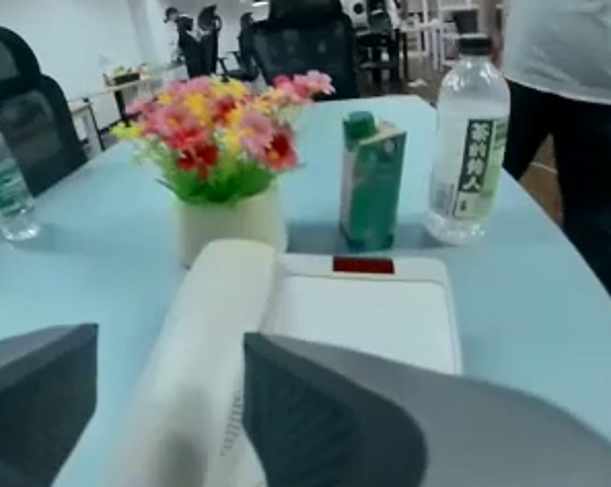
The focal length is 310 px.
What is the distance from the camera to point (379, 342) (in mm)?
181

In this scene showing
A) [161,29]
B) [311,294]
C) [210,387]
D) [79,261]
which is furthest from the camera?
[161,29]

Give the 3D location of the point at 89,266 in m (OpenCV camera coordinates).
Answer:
(-0.242, 0.037, 0.304)

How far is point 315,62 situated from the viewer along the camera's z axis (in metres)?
1.193

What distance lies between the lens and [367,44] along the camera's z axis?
344.5 centimetres

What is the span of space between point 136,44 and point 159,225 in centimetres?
476.2

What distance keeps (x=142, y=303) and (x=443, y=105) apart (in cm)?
33.3

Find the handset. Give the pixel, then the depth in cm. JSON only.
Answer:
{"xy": [186, 434], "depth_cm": 12.6}

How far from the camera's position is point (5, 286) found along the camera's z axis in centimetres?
25.8

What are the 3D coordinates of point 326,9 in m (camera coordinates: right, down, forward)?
(0.157, -0.932, 1.107)

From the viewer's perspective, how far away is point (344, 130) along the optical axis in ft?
0.904

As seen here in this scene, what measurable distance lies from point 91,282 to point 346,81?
4.206 ft

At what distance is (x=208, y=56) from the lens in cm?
176.3

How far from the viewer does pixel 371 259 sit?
8.45 inches

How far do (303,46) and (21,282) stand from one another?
128.7 centimetres

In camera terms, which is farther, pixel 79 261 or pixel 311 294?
pixel 79 261

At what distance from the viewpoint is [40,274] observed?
28.3cm

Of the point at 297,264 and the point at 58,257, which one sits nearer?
the point at 297,264

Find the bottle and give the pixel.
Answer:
[468,151]
